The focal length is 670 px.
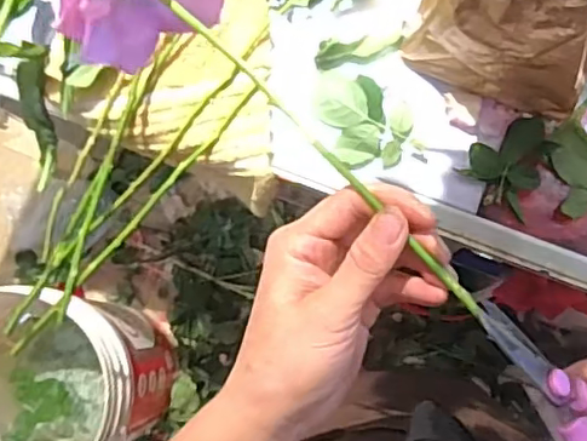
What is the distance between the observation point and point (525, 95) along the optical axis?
51.4cm

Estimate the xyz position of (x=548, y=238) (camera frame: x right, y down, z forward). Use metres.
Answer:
(0.208, 0.014, 0.516)

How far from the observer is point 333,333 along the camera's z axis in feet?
0.965

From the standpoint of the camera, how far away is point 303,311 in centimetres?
29.9

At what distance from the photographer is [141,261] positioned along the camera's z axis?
4.424 ft

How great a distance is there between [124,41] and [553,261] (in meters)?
0.350

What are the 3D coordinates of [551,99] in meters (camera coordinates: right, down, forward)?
(0.205, -0.096, 0.505)

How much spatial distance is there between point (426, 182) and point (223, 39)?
196 millimetres

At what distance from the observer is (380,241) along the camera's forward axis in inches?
11.60

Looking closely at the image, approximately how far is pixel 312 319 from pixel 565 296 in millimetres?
406

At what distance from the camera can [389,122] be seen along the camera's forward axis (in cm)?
54.3

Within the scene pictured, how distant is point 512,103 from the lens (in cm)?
52.8

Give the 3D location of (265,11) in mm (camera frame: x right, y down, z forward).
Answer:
(-16, -165, 559)

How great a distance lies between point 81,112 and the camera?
1.906ft

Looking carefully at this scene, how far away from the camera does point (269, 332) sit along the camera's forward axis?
304 millimetres
